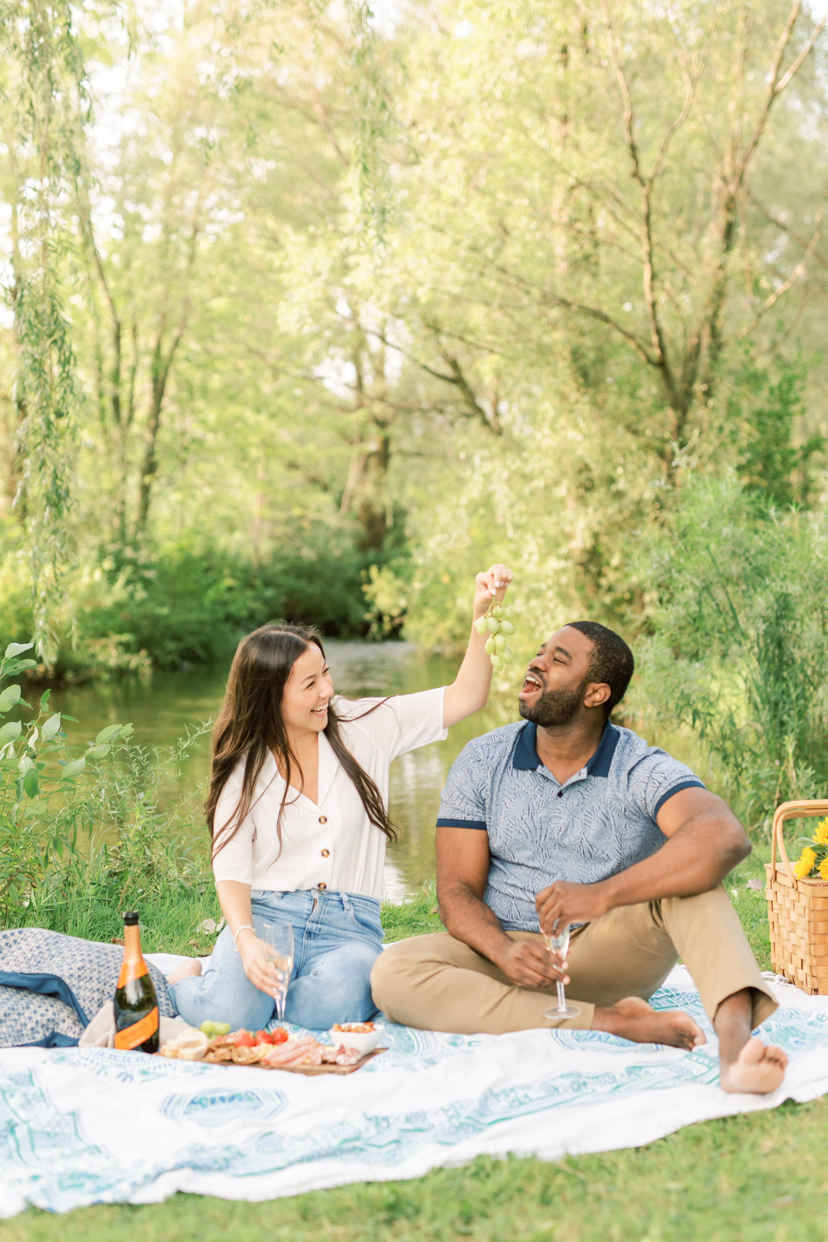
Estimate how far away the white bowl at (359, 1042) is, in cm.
282.2
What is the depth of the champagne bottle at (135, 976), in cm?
284.8
